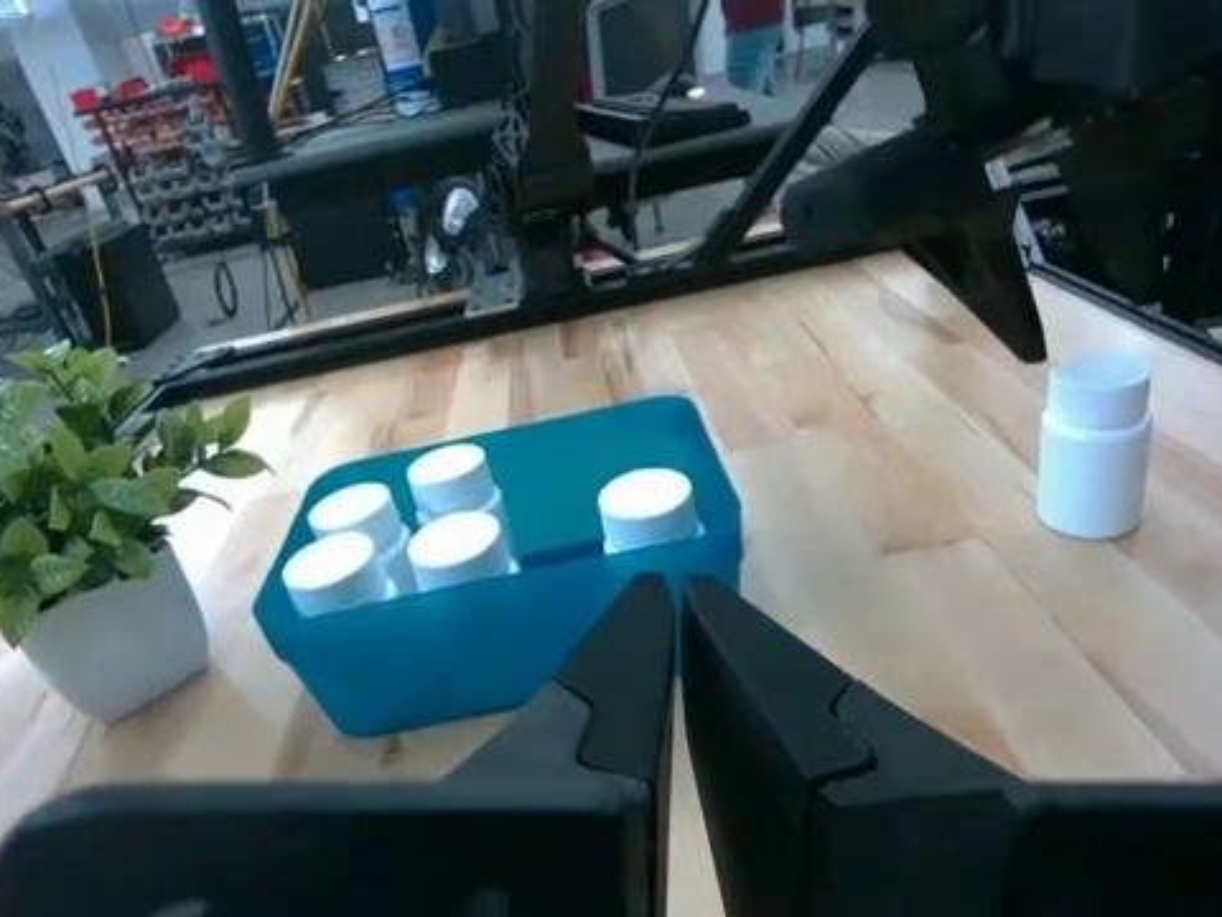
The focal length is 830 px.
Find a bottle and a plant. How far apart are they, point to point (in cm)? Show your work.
Bottle: at (1093, 421), depth: about 33.0 cm
Plant: at (52, 482), depth: about 31.2 cm
Gap across the image: about 40.9 cm
Depth gap = 33.0 - 31.2 = 1.8 cm
Straight-line distance = sqrt(gap across the image^2 + depth gap^2) = sqrt(40.9^2 + 1.8^2) = 40.9 cm
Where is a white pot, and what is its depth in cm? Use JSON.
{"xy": [115, 645], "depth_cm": 35.5}
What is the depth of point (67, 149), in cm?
347.0
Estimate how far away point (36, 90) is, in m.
3.37
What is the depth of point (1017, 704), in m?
0.29
